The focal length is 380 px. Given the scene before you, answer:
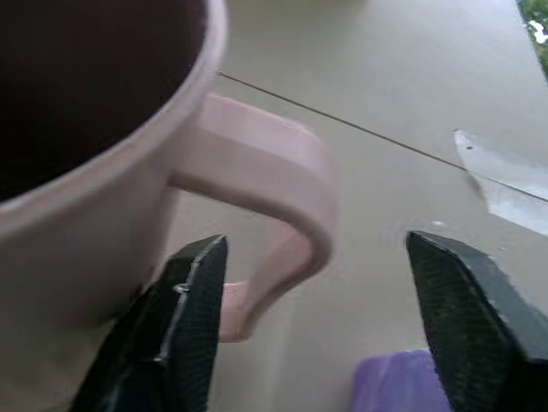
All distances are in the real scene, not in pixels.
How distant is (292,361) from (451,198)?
0.132m

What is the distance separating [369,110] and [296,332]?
14.2 centimetres

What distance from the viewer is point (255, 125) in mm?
68

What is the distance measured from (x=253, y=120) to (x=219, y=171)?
14 millimetres

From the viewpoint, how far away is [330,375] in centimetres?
13.1

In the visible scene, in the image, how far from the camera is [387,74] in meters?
0.251

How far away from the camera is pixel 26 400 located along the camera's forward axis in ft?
0.268

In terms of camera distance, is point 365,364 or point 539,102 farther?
point 539,102

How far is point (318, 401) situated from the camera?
0.411 feet

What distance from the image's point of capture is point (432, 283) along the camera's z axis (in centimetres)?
8.4

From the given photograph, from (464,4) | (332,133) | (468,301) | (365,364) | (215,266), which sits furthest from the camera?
(464,4)

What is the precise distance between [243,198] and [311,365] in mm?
92

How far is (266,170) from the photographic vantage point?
6.5 cm

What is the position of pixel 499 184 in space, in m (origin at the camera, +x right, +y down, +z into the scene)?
(0.136, -0.013, 0.226)

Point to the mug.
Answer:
(62,166)

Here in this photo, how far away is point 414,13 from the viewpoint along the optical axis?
1.028 feet

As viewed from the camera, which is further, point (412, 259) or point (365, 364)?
point (365, 364)

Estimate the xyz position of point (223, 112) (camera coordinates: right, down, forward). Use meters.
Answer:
(-0.009, -0.016, 0.067)
